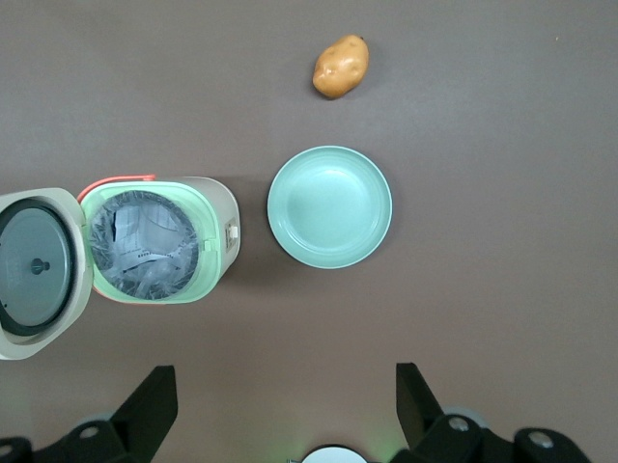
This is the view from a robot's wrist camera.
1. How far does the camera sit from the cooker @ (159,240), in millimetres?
459 mm
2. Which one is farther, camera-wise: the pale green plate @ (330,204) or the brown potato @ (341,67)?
The pale green plate
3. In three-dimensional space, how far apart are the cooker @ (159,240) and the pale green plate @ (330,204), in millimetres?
274 mm
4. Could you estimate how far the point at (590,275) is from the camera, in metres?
0.624 m
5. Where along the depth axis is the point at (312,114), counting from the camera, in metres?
0.592 m
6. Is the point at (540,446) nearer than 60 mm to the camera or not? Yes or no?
No
